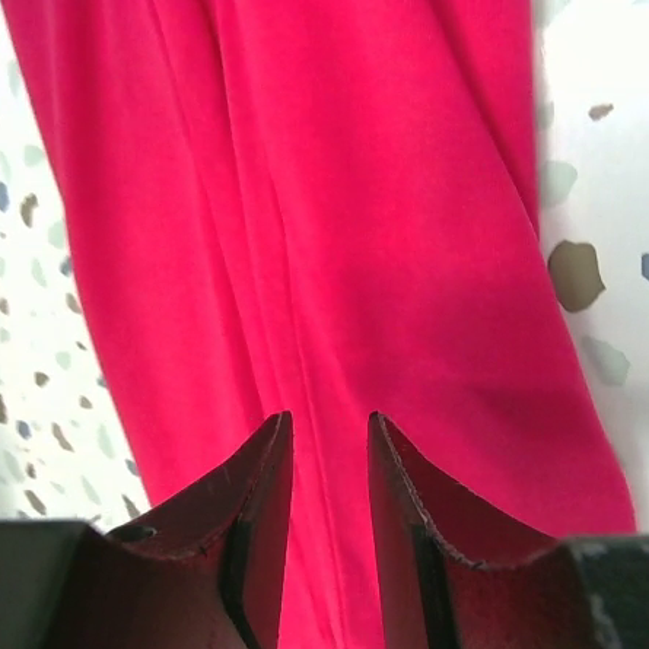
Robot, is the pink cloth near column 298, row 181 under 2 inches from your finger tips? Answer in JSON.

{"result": false}

